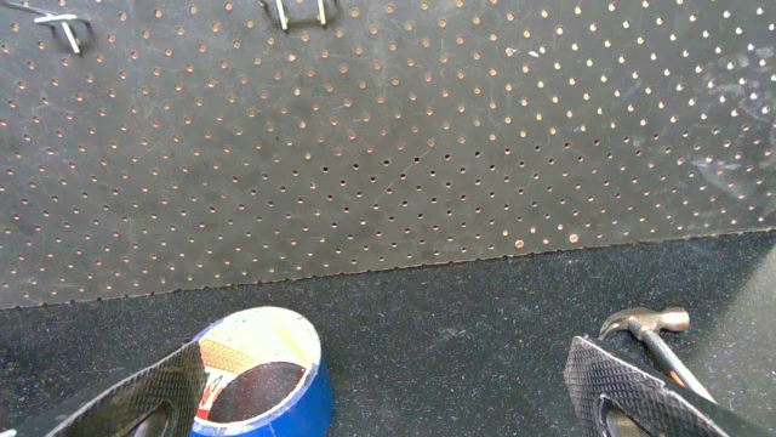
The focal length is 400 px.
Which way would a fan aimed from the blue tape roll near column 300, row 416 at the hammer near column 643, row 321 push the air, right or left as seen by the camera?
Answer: Right.
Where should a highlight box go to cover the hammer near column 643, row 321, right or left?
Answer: Right.
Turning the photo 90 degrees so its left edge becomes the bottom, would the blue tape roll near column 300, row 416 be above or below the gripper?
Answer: Below.
